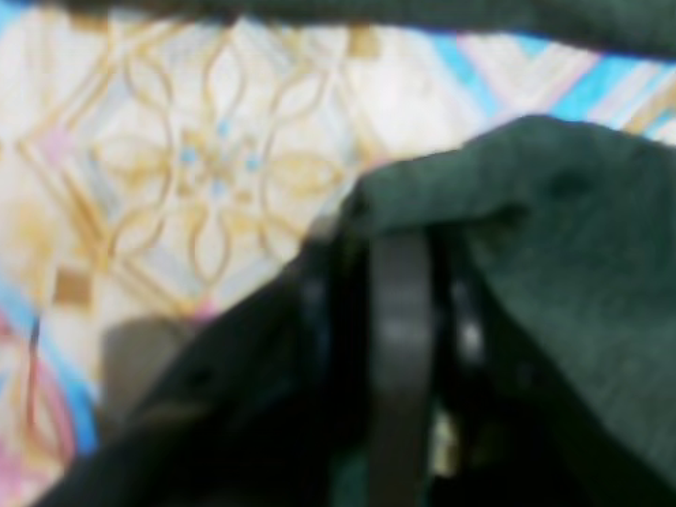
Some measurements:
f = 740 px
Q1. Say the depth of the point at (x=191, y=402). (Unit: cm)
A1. 8.0 cm

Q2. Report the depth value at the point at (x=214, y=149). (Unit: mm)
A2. 152 mm

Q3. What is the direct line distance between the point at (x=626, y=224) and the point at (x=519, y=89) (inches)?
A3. 1.4 in

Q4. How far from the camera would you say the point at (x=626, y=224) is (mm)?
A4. 137 mm

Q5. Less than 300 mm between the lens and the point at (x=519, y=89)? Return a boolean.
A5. true

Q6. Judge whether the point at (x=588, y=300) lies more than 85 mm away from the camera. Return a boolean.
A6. true

